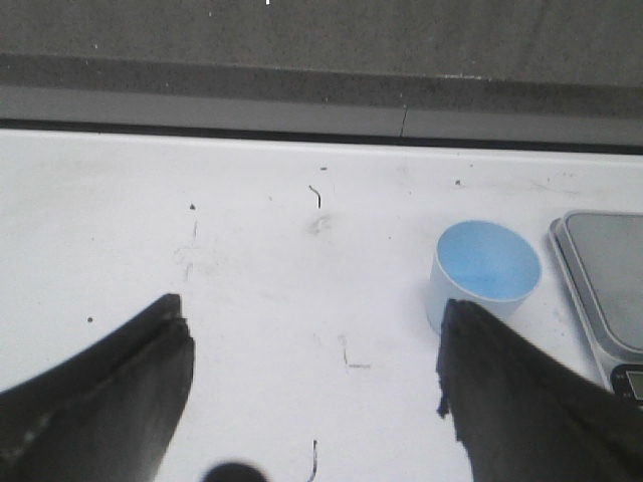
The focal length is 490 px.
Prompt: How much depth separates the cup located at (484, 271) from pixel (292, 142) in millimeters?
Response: 158 mm.

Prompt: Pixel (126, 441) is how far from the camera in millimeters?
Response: 84 mm.

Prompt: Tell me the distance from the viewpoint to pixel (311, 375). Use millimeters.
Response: 378 mm.

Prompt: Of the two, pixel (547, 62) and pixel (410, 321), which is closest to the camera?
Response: Pixel (410, 321).

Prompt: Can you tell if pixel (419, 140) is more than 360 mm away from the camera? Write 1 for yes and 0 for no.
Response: 1

